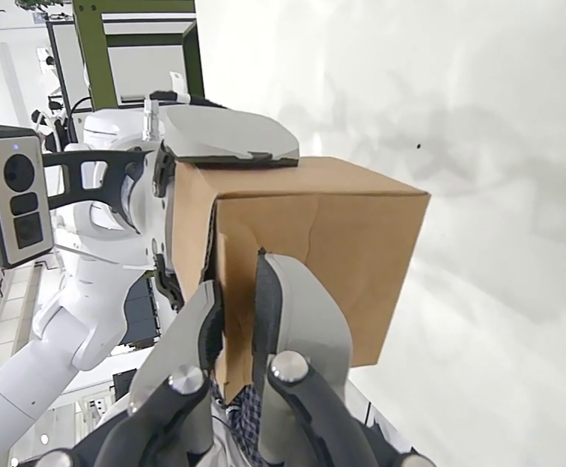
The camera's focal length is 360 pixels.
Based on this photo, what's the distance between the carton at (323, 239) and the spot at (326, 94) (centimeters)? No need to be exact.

Roughly 25 centimeters.

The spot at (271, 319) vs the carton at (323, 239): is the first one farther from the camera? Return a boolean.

False

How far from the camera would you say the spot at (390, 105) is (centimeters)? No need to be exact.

Roughly 27 centimeters.

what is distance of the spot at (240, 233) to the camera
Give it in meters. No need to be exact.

Roughly 0.12 meters.

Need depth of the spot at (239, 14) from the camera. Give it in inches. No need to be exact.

Roughly 17 inches.

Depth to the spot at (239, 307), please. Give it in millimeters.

Roughly 122 millimeters.

